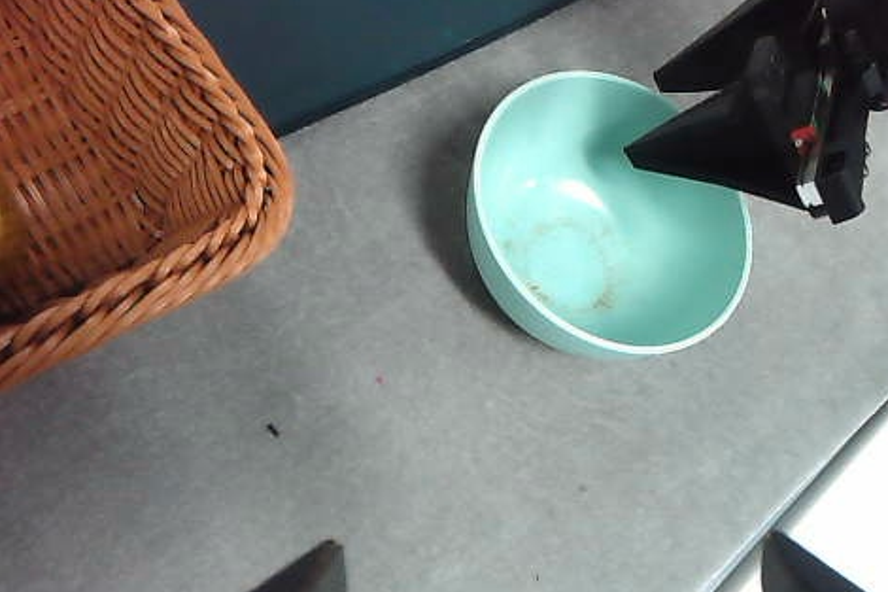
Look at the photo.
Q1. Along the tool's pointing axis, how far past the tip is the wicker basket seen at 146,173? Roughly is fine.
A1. about 20 cm

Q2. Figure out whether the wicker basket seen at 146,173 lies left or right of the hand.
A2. left

